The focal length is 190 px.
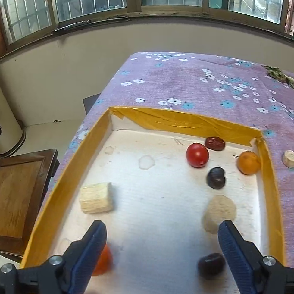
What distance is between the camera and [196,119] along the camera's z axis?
254mm

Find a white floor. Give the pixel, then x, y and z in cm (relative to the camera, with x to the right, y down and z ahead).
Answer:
[37,141], at (-104.9, -8.7, 155.2)

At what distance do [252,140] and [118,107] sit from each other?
0.202 meters

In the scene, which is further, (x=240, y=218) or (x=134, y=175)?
(x=134, y=175)

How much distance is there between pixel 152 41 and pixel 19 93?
1315 mm

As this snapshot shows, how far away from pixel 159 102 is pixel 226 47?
1.055 meters

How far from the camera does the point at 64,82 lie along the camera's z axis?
1.382 m

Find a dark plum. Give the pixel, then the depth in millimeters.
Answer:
[215, 177], 202 millimeters

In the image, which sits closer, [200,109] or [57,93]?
[200,109]

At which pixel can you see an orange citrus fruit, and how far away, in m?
[248, 163], 0.211 m

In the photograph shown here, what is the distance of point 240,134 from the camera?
0.243 meters

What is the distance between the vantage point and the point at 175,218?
0.186 m

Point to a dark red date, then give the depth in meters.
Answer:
(215, 143), 0.248 meters

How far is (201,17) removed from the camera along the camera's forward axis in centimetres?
95.2

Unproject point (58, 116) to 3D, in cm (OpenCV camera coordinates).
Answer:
(-86.6, -32.3, 164.9)

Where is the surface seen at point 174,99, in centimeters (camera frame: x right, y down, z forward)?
(5.4, -9.6, 36.6)

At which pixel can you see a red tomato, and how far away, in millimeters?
(197, 155), 223 millimeters

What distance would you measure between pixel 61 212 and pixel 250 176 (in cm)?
24.1

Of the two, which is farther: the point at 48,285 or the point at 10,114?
the point at 10,114

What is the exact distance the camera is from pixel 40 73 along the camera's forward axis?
4.304 feet

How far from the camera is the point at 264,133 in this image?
284mm

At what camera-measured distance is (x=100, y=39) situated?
1128 millimetres
